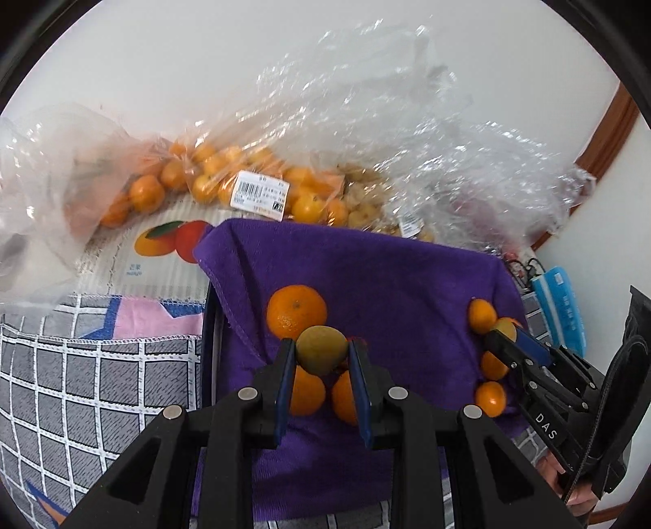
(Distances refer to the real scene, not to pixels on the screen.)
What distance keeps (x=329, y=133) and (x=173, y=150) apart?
17.5cm

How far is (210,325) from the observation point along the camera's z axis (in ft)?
0.47

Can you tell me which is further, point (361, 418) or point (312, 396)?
point (312, 396)

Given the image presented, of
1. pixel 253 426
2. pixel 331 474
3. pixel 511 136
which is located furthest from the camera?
pixel 511 136

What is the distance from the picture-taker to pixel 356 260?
0.22m

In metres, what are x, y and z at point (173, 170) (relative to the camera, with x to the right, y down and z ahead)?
(-0.157, -0.119, 0.213)

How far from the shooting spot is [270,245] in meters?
0.19

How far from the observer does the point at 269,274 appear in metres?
0.20

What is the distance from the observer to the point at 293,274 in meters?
0.20

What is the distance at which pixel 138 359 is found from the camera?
13.9 cm

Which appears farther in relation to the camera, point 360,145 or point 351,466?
point 360,145

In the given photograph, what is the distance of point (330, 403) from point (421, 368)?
8.7 centimetres

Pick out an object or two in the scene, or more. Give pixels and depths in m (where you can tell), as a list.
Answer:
- purple towel (387, 277): 0.232 m
- big orange (296, 311): 0.160 m
- greenish-yellow fruit (322, 350): 0.109 m
- grey checked cloth (81, 387)

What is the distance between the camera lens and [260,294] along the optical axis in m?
0.19

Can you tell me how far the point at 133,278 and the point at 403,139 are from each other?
286 millimetres

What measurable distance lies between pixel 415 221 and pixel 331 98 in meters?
0.15

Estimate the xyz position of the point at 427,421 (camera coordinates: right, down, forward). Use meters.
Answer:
(0.032, 0.042, 0.061)

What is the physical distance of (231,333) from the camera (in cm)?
16.0
